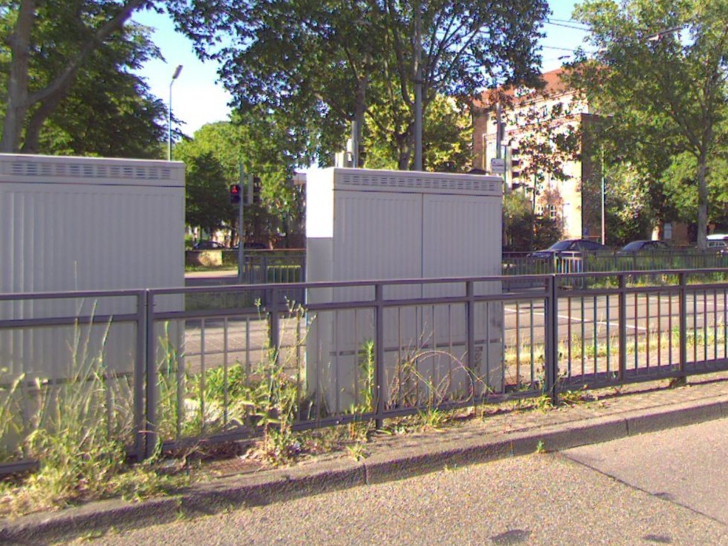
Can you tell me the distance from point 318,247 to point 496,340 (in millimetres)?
4458

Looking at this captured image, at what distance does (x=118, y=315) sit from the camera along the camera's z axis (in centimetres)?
408

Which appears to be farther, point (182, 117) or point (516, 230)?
point (516, 230)

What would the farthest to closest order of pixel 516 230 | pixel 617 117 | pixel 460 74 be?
pixel 516 230, pixel 617 117, pixel 460 74

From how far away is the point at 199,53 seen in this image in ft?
71.9

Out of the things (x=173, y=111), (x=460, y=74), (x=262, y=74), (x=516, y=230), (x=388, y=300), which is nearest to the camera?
(x=388, y=300)

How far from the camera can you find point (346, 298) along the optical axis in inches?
192

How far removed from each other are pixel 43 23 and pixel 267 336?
13859mm

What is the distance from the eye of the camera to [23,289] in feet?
13.3

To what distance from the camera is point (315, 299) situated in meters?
4.75

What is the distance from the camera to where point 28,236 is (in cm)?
421

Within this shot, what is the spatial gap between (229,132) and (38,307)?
66.3 metres

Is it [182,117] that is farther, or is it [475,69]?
[182,117]

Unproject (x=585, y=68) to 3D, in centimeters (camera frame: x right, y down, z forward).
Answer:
(1150, -1021, 3621)

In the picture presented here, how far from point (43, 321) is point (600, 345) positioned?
5586 mm

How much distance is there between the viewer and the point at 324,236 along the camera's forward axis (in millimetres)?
4903

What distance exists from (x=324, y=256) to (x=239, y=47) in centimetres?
1871

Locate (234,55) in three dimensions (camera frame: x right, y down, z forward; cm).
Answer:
(-387, -636, 2218)

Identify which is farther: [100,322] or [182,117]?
[182,117]

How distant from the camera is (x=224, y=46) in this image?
22532 millimetres

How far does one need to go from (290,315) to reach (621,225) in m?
55.2

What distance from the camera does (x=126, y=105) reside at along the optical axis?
1498 inches

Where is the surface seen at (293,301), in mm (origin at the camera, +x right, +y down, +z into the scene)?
(-409, 158, 4465)
